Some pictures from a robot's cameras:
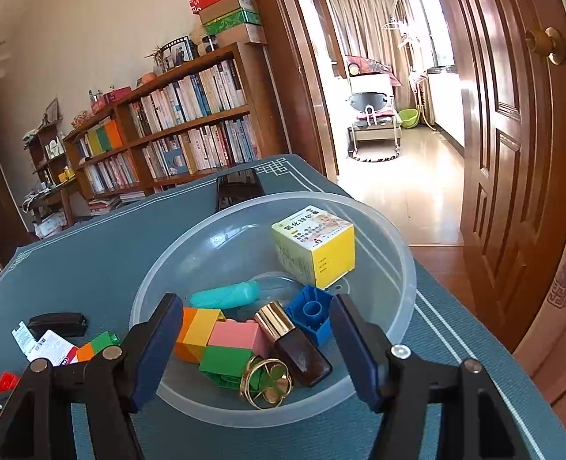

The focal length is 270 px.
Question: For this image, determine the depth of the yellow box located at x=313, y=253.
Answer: 18.6 cm.

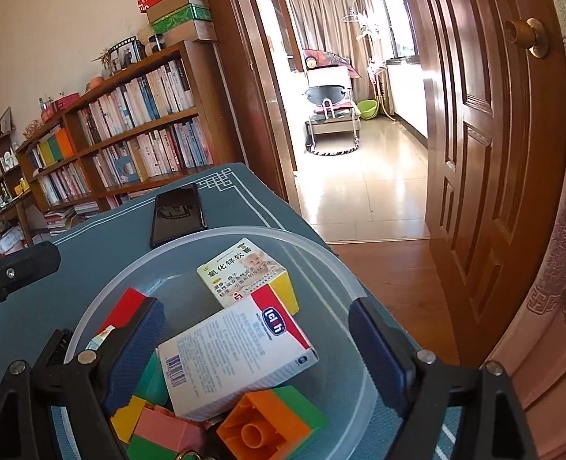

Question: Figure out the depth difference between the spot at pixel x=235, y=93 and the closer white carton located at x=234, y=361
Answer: 92.4 cm.

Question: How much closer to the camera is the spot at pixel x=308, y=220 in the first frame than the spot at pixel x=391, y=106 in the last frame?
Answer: 359.2 cm.

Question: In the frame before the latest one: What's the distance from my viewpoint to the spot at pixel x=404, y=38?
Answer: 321.5 cm.

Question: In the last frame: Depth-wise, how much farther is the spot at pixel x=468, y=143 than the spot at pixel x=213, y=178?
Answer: 20.2 cm.

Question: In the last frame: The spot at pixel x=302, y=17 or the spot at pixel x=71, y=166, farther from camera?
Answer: The spot at pixel x=302, y=17.

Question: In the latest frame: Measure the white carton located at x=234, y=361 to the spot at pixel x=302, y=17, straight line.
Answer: 504.7 cm.

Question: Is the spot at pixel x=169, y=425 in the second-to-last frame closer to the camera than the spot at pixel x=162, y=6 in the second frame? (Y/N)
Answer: Y.

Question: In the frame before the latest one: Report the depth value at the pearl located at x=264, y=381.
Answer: 14.9 cm.

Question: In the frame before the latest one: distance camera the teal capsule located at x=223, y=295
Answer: 19.3 cm.

